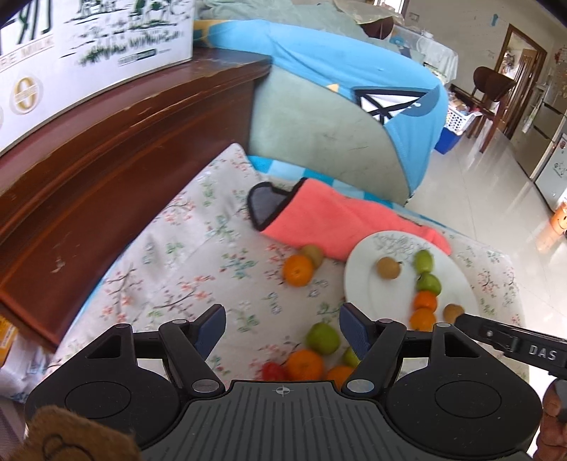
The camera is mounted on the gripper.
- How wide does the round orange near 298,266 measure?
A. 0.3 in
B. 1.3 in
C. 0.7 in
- B.
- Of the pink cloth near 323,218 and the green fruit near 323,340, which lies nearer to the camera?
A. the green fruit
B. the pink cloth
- A.
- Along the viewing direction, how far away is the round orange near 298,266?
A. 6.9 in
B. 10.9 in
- B.
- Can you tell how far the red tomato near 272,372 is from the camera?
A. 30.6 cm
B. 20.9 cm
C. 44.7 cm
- B.
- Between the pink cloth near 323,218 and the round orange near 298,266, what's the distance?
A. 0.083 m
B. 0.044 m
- A.
